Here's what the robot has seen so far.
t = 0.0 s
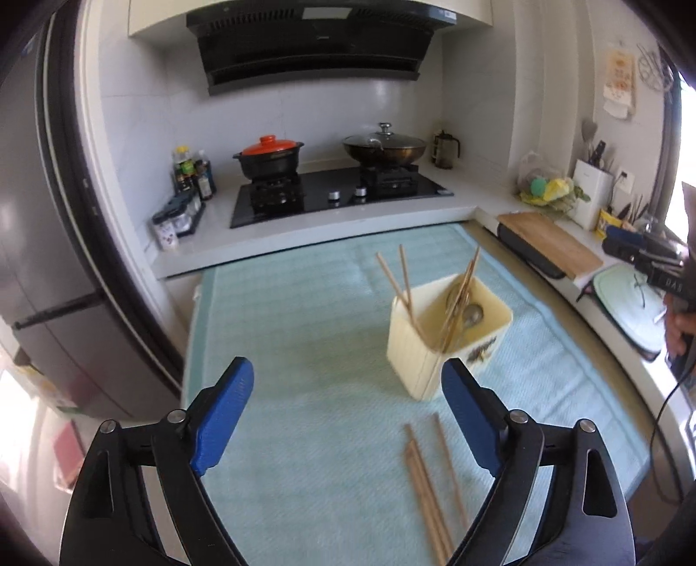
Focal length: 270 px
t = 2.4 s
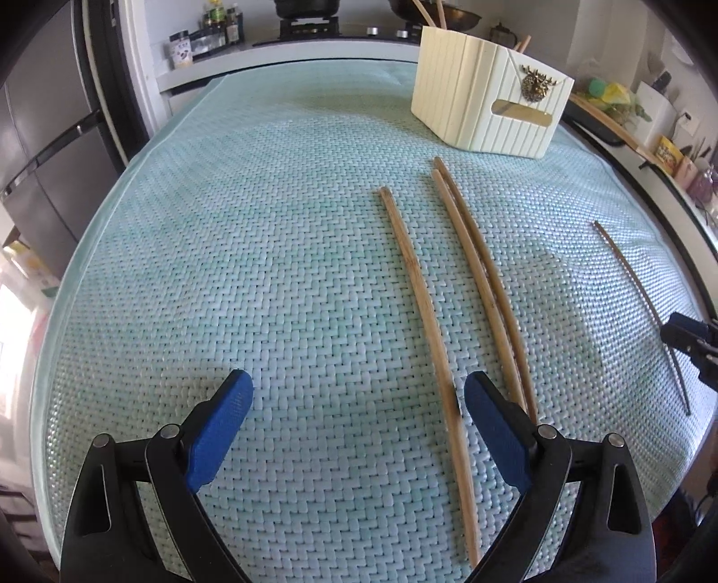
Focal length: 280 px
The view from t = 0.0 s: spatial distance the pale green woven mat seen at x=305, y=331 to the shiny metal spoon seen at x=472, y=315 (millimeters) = 308
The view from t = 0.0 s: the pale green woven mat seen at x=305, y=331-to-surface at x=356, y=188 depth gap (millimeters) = 314
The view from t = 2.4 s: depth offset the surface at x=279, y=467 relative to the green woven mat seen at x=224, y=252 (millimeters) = -62
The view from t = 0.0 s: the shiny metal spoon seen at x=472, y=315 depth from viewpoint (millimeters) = 420
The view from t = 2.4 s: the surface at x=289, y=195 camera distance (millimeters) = 190
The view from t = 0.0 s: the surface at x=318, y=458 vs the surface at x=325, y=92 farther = surface at x=325, y=92
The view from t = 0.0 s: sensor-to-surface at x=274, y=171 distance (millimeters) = 810
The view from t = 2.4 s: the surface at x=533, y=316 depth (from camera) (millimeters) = 142
